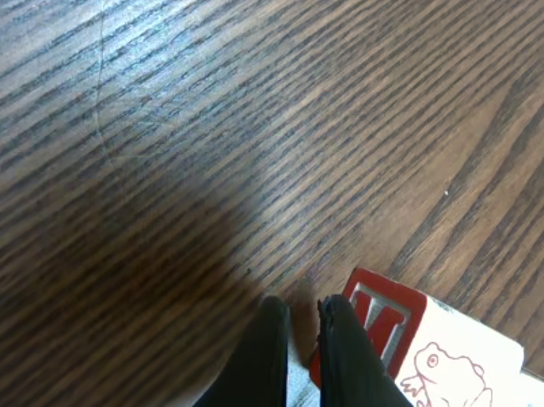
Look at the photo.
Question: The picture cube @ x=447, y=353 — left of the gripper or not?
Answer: No.

